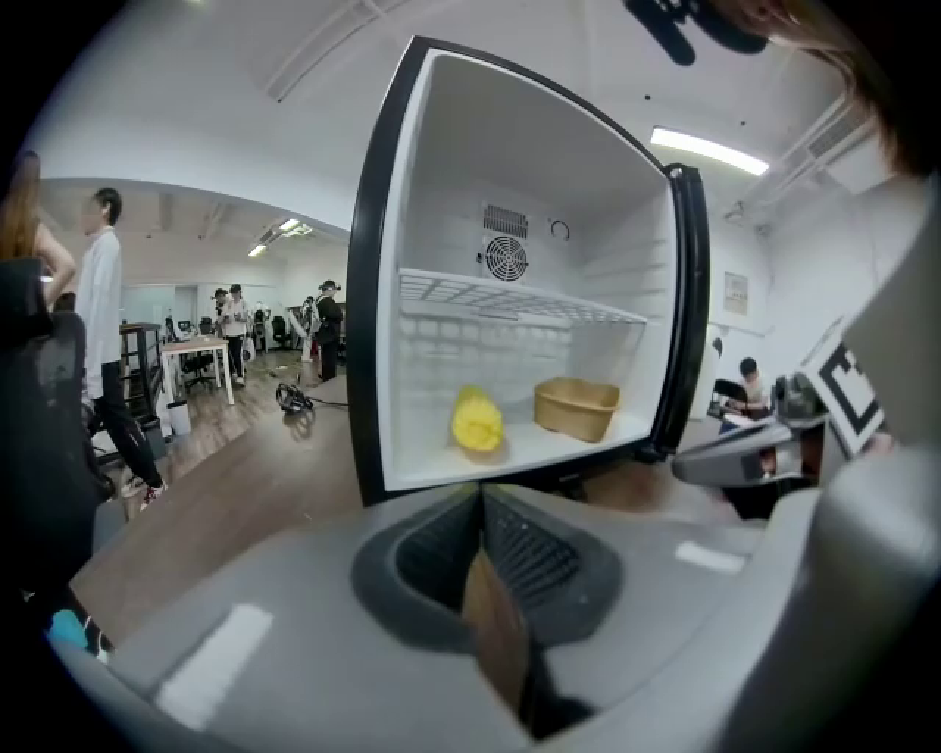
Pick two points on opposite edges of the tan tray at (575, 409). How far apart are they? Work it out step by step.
Physical size: about 9.9 cm
Edge pixels: (533, 400), (611, 416)
Size in pixels = sqrt((611 - 533)^2 + (416 - 400)^2) = 80 px
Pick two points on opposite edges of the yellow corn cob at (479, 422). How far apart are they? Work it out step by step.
Physical size: about 4.6 cm
Edge pixels: (452, 422), (502, 422)
Size in pixels = 502 - 452 = 50 px
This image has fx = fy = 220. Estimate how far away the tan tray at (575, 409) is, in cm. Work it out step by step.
Distance from the camera = focal length * physical size / size in pixels = 220 * 9.9 / 80 = 27.2 cm
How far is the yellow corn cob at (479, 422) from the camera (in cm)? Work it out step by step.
Distance from the camera = focal length * physical size / size in pixels = 220 * 4.6 / 50 = 20.2 cm
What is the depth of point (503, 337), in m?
0.408
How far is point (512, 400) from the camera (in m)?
0.436
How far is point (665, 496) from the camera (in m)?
0.217
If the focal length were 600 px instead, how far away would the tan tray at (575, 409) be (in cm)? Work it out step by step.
Distance from the camera = focal length * physical size / size in pixels = 600 * 9.9 / 80 = 74.2 cm
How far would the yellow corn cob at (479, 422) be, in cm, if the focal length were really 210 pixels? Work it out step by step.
Distance from the camera = focal length * physical size / size in pixels = 210 * 4.6 / 50 = 19.3 cm
